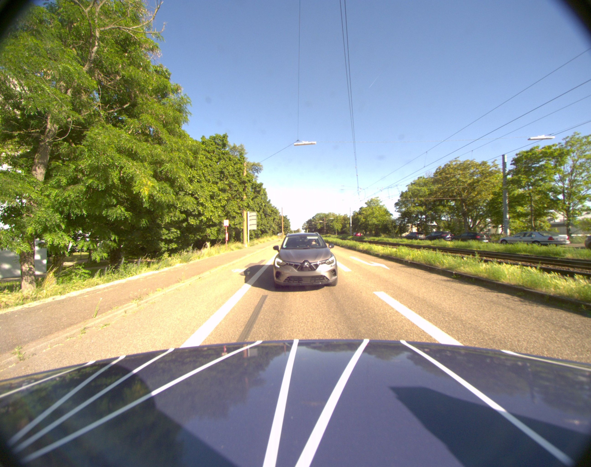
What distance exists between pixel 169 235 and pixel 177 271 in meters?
3.64

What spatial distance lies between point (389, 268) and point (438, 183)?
3562 cm

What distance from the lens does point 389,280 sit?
278 inches

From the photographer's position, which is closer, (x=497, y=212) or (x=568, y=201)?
(x=568, y=201)

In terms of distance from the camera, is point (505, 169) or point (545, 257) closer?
point (545, 257)

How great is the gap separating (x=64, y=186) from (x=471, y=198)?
42051 mm

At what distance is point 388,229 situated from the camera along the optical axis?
63143mm

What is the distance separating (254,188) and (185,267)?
2527 cm

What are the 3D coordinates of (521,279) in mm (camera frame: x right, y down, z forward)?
(5598, 1094, 5172)

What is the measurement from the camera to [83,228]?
9.66 metres

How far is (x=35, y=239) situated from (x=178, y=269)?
5123mm

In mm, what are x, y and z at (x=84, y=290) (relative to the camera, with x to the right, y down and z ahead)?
(-6538, 1690, 6408)

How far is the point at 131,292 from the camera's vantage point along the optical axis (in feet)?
20.7

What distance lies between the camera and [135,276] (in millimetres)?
8397

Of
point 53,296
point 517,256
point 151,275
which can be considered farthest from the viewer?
point 517,256

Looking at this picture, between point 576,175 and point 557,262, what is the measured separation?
82.5 ft

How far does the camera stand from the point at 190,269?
10.4m

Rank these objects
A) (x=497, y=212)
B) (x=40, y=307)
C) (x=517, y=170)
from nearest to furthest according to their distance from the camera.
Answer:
(x=40, y=307) → (x=517, y=170) → (x=497, y=212)

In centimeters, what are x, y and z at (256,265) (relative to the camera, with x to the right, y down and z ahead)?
(-218, 164, 1139)

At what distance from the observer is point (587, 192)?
22247mm

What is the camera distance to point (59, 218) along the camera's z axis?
6.07 metres

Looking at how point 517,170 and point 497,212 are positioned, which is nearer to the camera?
point 517,170

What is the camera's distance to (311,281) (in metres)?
5.19
